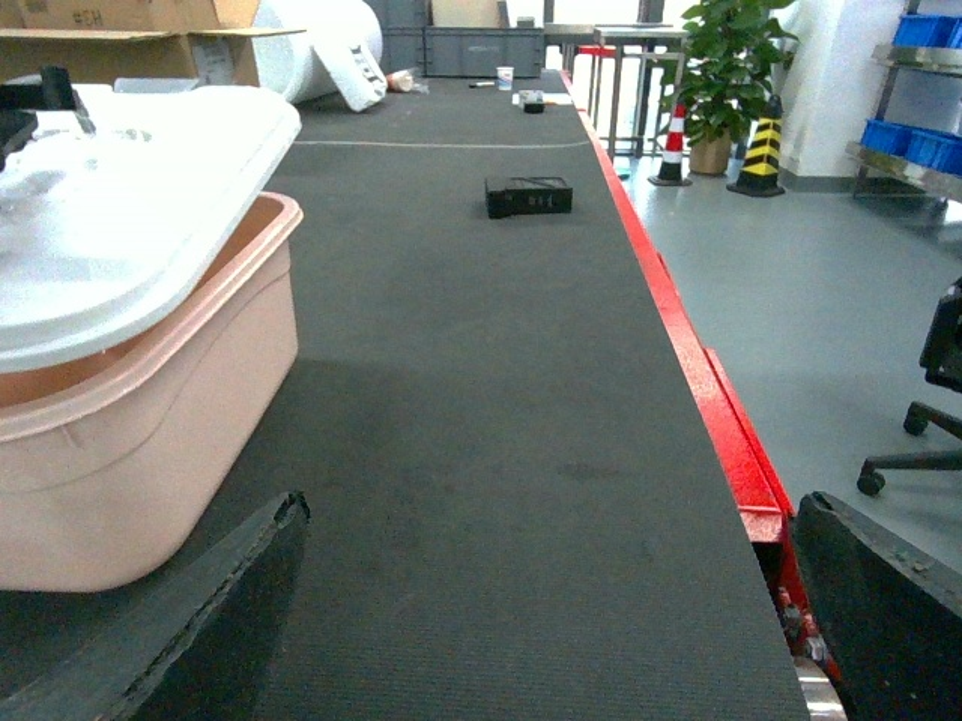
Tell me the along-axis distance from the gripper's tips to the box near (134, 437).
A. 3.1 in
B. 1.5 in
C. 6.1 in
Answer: C
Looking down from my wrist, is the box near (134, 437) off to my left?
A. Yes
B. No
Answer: A
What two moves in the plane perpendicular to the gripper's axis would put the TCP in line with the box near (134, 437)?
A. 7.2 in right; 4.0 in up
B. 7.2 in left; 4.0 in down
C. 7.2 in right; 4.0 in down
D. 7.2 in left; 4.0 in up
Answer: B
